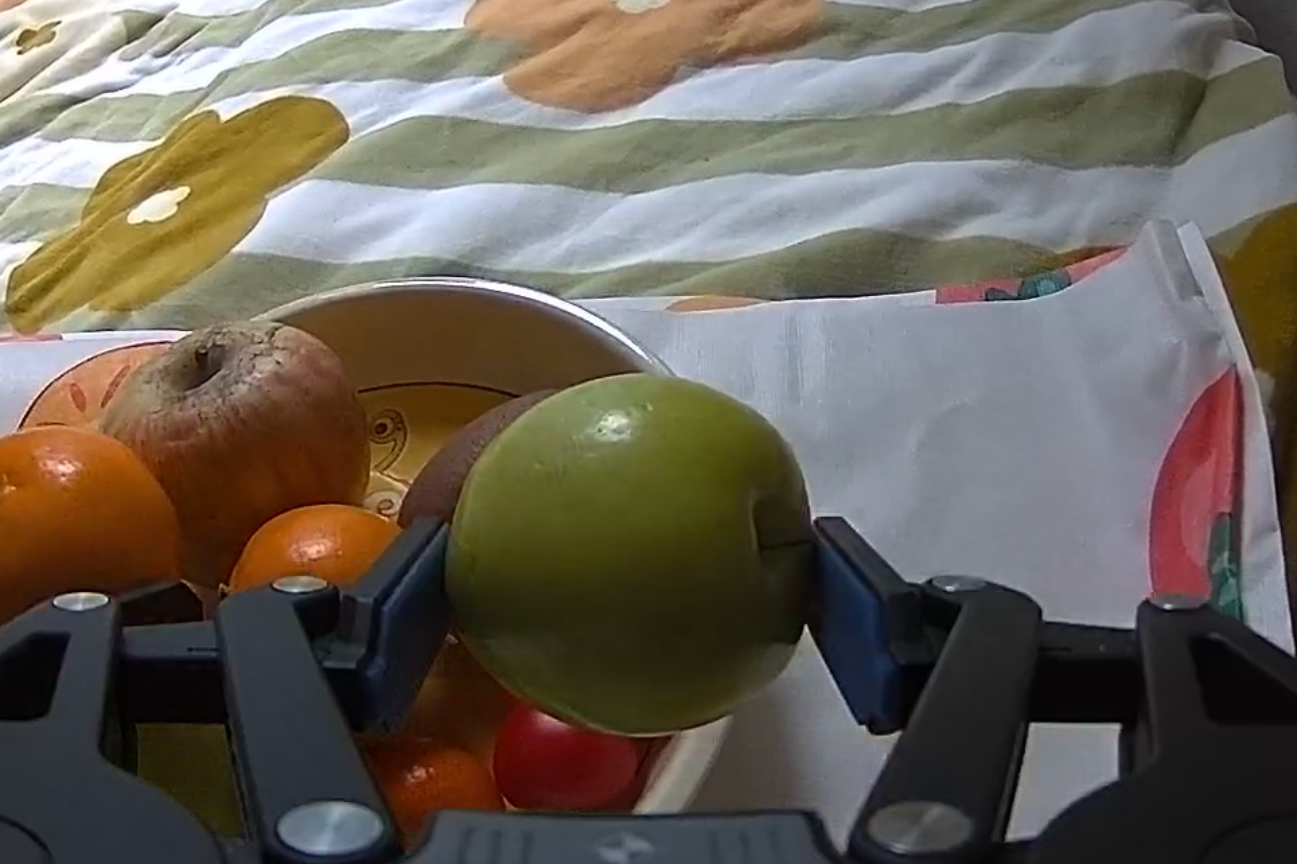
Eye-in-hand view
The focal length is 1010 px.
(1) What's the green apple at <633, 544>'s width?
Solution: I'd estimate 46 millimetres.
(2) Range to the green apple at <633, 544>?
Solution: I'd estimate 114 millimetres.
